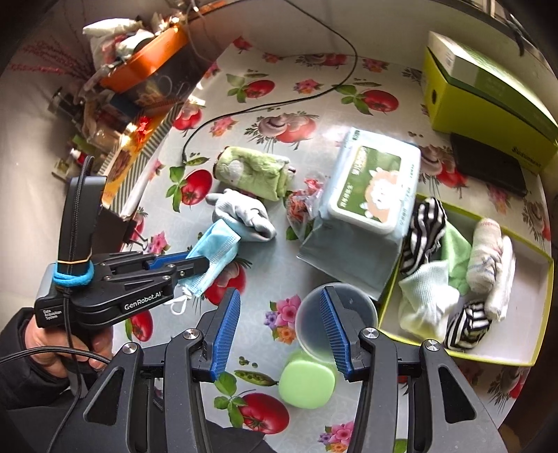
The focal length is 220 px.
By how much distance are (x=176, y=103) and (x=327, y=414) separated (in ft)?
2.20

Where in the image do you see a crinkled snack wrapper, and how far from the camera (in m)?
[300, 206], 0.235 m

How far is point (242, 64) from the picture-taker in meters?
0.38

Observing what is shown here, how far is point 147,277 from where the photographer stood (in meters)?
0.14

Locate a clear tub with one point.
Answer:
(312, 323)

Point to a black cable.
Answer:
(265, 106)

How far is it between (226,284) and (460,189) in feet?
1.14

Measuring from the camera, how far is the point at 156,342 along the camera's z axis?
0.27m

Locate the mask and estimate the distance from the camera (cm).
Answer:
(216, 244), 22.6 cm

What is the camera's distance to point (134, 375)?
0.159 ft

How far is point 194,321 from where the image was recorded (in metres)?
0.27

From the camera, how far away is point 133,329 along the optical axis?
29.4 cm

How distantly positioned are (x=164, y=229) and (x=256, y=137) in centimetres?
22.0

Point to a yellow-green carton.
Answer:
[476,115]

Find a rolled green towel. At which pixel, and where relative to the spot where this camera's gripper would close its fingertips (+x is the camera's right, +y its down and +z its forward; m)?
[255, 169], offset (-0.032, -0.124, 0.138)

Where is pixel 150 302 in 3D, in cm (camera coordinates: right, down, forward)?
(-9.2, 4.7, 12.9)

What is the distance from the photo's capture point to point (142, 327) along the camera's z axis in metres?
0.29

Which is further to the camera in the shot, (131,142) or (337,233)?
(131,142)

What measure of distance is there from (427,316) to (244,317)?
20.4 cm

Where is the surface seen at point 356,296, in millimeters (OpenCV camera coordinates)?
(64, 49, 165)

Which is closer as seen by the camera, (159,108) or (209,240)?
(209,240)

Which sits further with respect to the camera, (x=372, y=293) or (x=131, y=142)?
(x=131, y=142)

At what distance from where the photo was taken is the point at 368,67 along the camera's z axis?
32.1 cm
